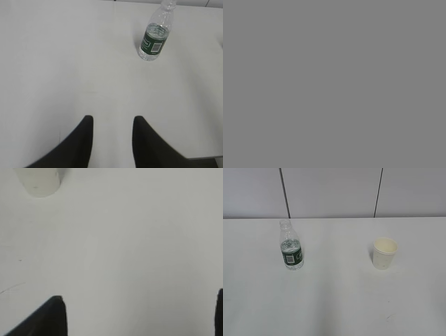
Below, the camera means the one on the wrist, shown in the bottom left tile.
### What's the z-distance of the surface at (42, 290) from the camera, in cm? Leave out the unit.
37.8

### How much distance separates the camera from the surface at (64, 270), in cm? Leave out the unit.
39.0

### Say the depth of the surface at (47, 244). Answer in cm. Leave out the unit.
41.7

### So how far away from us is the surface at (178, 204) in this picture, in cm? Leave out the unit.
43.8

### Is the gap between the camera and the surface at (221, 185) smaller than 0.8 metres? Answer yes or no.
yes

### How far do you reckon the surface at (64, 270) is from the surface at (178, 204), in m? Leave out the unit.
0.190

